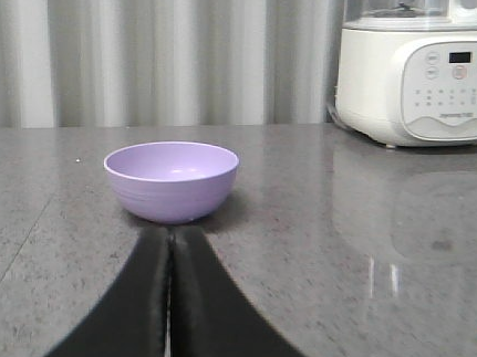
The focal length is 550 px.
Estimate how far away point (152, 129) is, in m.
0.92
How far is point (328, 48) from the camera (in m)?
0.93
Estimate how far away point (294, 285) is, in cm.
41.5
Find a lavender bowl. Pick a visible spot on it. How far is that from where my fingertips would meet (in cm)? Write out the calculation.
Where the fingertips would meet: at (174, 267), depth ≈ 12.0 cm
Lavender bowl: at (169, 167), depth ≈ 59.9 cm
Forward = object depth − fingertip depth = 59.9 − 12.0 = 47.9 cm
Right of the fingertips ≈ -0.4 cm
Down from the fingertips ≈ 1.1 cm
Distance = √(forward² + right² + down²) = √(47.9² + (-0.4)² + 1.1²) = 47.9 cm
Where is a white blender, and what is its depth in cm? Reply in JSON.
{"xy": [423, 62], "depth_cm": 71.1}
